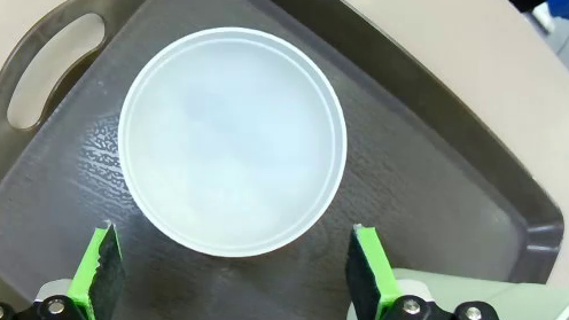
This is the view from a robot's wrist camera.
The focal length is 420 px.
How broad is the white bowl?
114 mm

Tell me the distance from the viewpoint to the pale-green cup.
114 mm

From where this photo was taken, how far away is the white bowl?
247 mm

